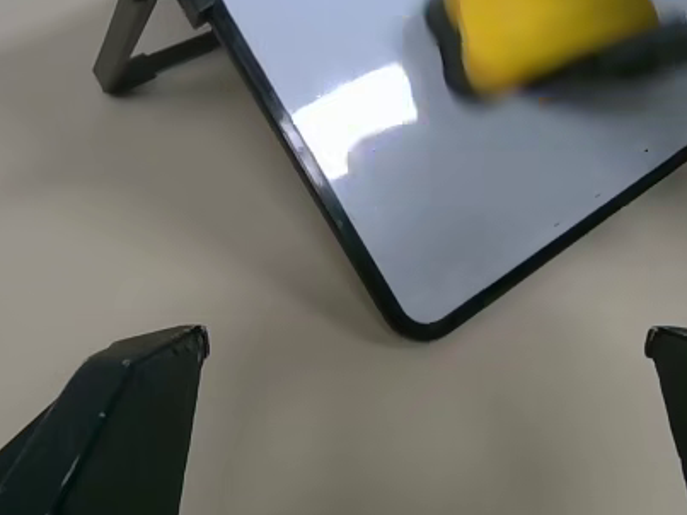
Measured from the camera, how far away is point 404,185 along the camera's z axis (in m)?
0.187

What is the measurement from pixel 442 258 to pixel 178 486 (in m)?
0.114

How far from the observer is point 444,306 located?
0.184m

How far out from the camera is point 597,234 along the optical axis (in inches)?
8.57

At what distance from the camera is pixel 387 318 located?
0.181 metres

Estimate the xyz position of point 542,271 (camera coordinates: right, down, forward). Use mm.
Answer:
(62, 5, 208)

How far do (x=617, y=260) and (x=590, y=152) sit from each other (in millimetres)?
35

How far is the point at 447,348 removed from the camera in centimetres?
19.0

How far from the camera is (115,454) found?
6.8 centimetres

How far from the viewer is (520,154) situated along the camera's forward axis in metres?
0.203

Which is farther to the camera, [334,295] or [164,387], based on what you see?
[334,295]

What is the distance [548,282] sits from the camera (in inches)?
8.11

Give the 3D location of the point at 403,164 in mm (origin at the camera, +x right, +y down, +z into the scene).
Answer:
(17, -26, 188)

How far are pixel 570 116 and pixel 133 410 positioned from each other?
0.178m

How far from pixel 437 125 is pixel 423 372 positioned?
7.1 cm

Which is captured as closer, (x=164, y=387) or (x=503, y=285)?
(x=164, y=387)

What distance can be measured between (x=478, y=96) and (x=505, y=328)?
6.9cm

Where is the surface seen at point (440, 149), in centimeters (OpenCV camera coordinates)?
(2.8, -3.1, 19.3)

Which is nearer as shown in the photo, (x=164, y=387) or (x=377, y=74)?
(x=164, y=387)

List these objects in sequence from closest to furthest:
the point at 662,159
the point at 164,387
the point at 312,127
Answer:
the point at 164,387
the point at 312,127
the point at 662,159

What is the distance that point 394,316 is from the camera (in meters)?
0.180

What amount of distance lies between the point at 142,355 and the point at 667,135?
20.4 centimetres

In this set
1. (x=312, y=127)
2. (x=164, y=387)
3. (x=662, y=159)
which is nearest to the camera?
(x=164, y=387)
